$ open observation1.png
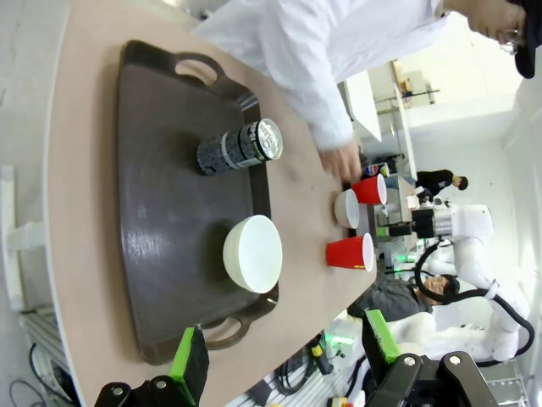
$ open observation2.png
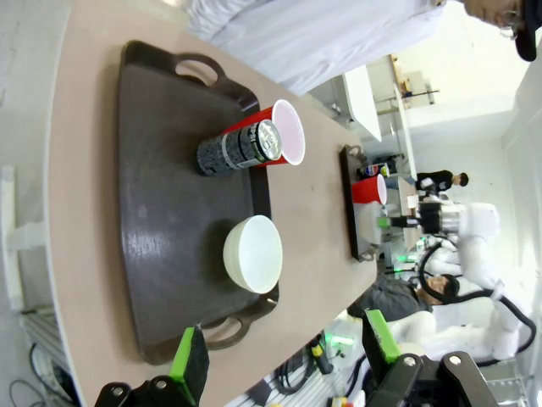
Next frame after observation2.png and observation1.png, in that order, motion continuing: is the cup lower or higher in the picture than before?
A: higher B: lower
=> B
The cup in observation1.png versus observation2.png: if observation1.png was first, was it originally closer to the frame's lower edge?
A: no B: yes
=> B
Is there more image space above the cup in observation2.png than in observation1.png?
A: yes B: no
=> B
